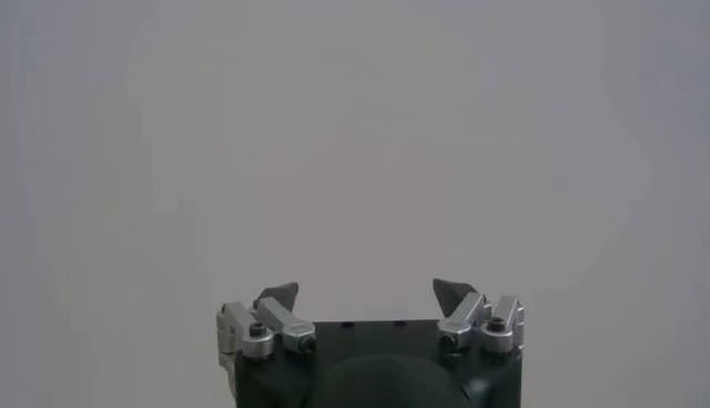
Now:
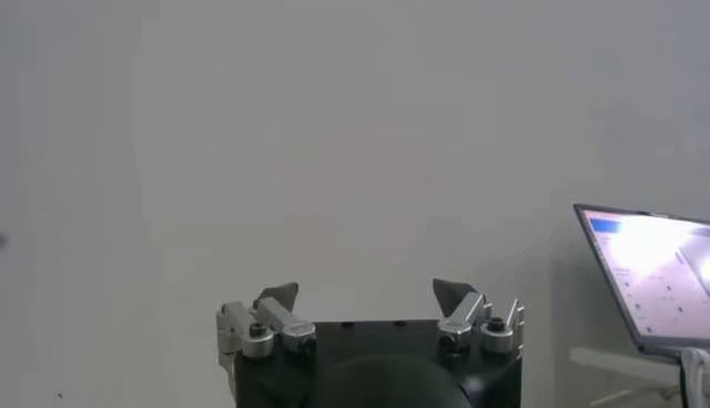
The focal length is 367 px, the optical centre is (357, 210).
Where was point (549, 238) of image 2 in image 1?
out of view
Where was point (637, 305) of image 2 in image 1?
out of view
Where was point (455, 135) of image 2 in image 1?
[641, 228]
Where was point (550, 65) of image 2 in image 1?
out of view
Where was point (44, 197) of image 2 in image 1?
[153, 333]
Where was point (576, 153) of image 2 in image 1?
out of view
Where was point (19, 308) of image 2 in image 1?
out of view
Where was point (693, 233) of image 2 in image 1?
out of view
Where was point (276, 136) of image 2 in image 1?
[396, 249]
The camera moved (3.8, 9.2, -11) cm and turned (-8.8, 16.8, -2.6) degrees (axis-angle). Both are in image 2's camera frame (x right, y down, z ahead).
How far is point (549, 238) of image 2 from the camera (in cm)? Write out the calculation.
Same point in image 1: out of view, so can't triangulate
Depth ~ 68.7 cm
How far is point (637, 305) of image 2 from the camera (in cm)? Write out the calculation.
Same point in image 1: out of view, so can't triangulate
Depth ~ 54.0 cm
